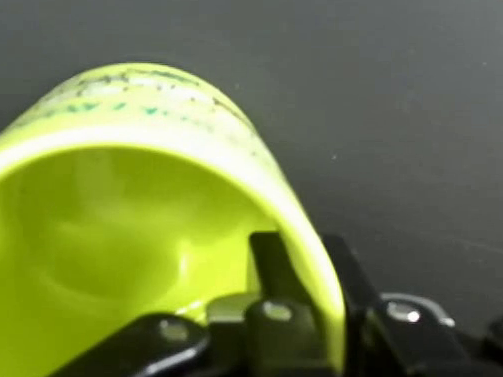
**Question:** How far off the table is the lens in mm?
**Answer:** 216 millimeters

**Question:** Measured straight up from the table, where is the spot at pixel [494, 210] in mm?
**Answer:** 0 millimeters

